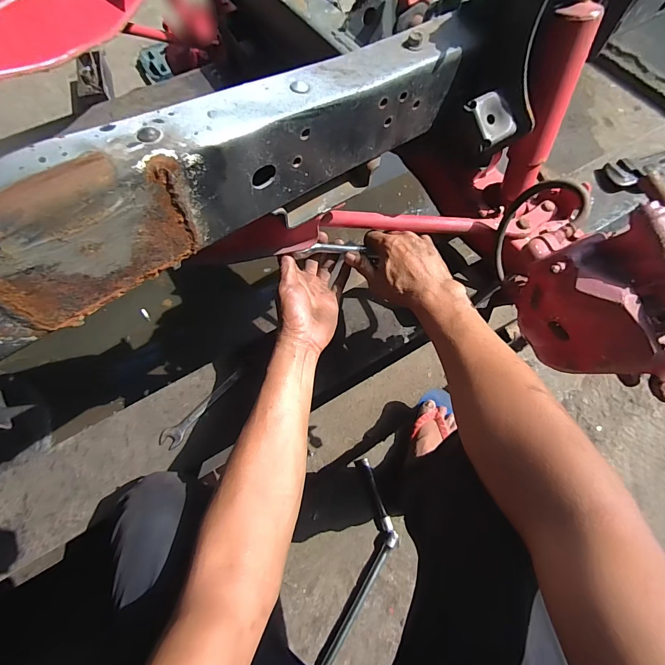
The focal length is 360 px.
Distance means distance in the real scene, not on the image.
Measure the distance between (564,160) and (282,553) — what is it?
1.483 m

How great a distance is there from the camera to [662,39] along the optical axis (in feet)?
4.361

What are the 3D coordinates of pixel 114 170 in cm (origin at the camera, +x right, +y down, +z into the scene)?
(-14.2, -10.5, 23.2)

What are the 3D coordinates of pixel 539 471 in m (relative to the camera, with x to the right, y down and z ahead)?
(0.149, 0.100, 0.259)

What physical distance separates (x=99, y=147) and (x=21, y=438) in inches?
34.44

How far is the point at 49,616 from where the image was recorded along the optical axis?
0.797 m

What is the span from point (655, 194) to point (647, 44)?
149.8 cm

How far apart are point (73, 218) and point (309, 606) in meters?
0.774

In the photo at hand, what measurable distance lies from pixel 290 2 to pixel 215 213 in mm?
545

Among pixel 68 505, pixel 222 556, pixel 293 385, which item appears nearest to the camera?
pixel 222 556

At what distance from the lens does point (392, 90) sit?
333 mm

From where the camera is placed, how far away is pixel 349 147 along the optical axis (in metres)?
0.357

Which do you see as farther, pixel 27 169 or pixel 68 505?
pixel 68 505

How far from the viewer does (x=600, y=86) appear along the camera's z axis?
1.316 m

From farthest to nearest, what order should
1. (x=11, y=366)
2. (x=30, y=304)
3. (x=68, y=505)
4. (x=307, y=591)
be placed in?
(x=11, y=366), (x=307, y=591), (x=68, y=505), (x=30, y=304)

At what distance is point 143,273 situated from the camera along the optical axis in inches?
11.86

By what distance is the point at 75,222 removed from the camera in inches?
9.19

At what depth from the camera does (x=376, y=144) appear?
37.7cm

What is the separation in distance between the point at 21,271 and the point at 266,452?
0.249 metres

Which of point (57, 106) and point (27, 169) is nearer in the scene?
point (27, 169)

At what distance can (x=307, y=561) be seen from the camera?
71.9 cm

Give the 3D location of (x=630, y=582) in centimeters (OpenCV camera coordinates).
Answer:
(16.6, 13.9, 19.9)

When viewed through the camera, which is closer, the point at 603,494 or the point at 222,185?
the point at 603,494
